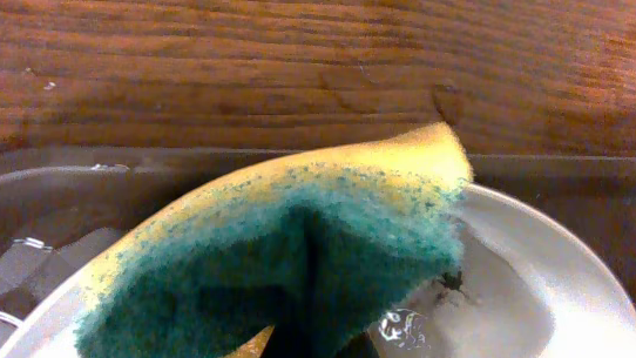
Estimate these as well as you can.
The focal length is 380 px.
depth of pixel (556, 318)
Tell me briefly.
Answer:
Looks like 115 mm.
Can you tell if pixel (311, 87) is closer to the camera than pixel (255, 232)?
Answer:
no
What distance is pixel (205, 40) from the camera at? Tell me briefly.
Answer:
Approximately 99 mm.
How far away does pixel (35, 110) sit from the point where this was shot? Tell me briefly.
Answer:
It's 93 mm away.
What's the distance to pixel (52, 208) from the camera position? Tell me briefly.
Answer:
Roughly 97 mm from the viewpoint.
